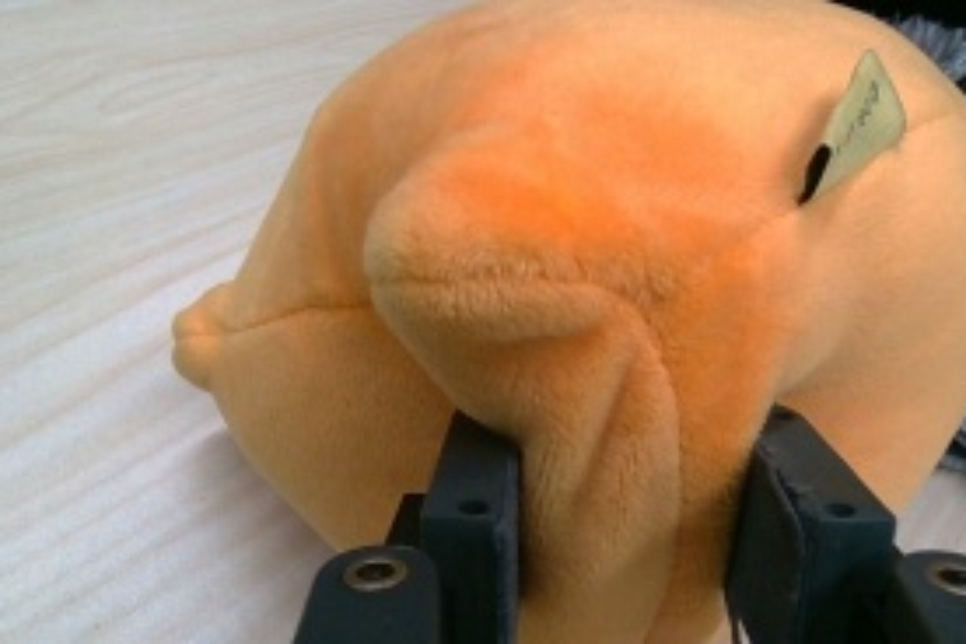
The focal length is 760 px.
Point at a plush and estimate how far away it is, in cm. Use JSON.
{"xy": [547, 260], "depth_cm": 7.9}
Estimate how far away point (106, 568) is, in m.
0.141
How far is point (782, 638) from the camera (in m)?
0.077
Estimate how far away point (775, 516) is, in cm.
8.0
